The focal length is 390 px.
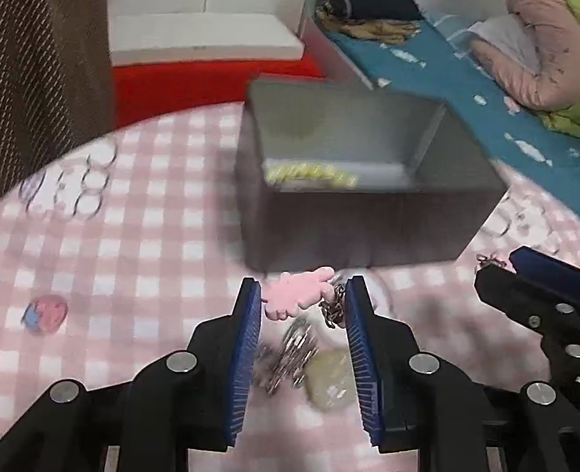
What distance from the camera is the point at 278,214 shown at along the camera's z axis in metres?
0.179

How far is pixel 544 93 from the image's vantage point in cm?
105.3

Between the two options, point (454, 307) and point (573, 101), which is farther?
point (573, 101)

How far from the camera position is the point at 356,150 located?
278 millimetres

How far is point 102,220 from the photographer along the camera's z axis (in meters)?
0.217

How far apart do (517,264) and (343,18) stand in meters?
1.205

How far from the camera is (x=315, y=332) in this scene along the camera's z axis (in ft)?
0.656

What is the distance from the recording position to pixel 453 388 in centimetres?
6.8

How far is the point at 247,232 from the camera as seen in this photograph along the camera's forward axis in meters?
0.214

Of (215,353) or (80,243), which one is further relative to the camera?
(80,243)

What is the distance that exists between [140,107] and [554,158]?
1.239 m

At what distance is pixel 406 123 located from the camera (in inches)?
10.37

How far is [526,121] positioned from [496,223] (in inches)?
41.79

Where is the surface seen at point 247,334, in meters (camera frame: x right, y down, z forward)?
(-0.011, 0.025, 0.097)

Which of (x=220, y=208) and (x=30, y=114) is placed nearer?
(x=220, y=208)

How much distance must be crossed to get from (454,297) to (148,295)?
179 millimetres

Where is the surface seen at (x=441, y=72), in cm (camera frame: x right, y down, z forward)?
(50.2, -52.9, 115.1)
